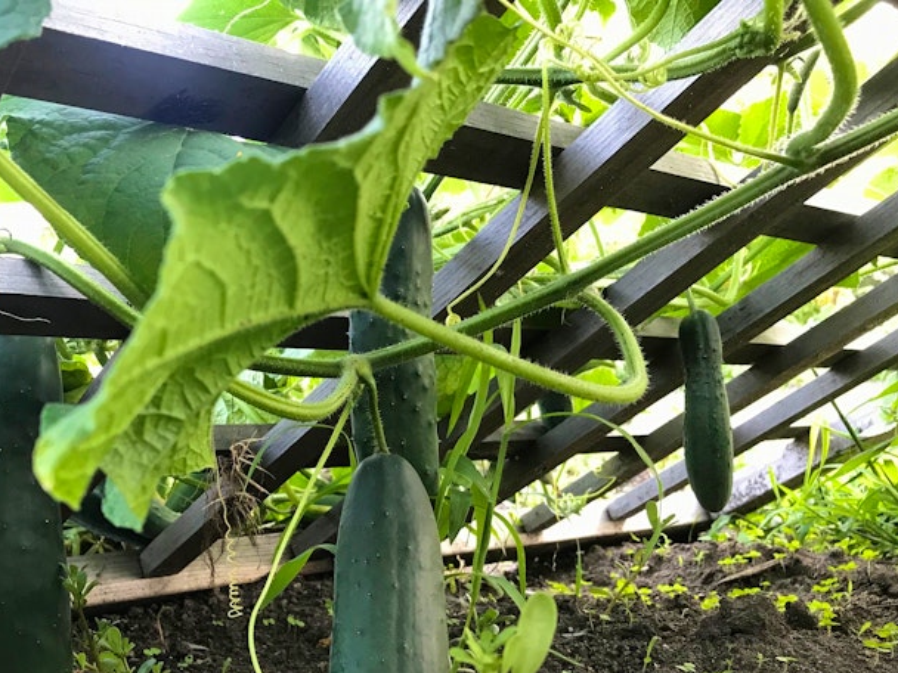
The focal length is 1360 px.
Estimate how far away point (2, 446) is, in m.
0.688
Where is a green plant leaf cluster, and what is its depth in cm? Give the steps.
Location: (257, 278)
Edges: (53, 490), (497, 21)
Apparent size = sqrt((497 - 53)^2 + (490 - 21)^2) = 646 px
Actual size ≈ 19.5 cm
Distance from the camera = focal length * actual size / apparent size = 1360 * 19.5 / 646 = 41.1 cm
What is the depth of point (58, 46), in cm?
52.7
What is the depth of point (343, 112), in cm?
58.3
